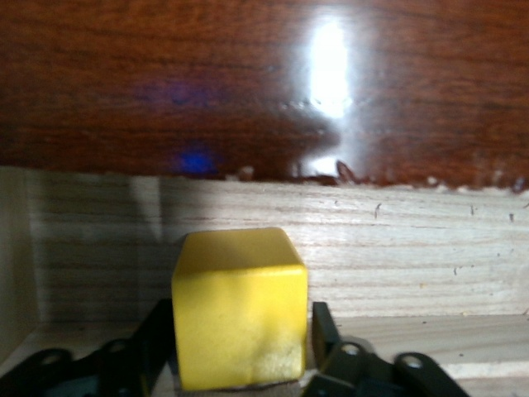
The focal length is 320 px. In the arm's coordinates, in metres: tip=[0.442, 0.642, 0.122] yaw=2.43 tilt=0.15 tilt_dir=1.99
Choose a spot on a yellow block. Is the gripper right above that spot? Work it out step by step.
Yellow block: pixel (239, 306)
Spot straight below the gripper: (245, 316)
Offset right in the image: about -0.005 m
Offset up in the image: about 0.029 m
Image right, in the arm's axes = (cos(yaw), sin(yaw)) = (cos(2.43), sin(2.43)) = (-0.757, 0.653)
Image up, in the arm's axes = (-sin(yaw), cos(yaw)) = (-0.653, -0.757)
Move = offset right * image right + offset up * image up = -0.005 * (-0.757, 0.653) + 0.029 * (-0.653, -0.757) = (-0.015, -0.025) m
Target = tip + move = (0.442, 0.642) + (-0.015, -0.025) = (0.427, 0.617) m
Distance to move = sqrt((-0.015)^2 + (-0.025)^2) = 0.029 m
Lined up (within 0.02 m)? 0.029 >= 0.02, so no
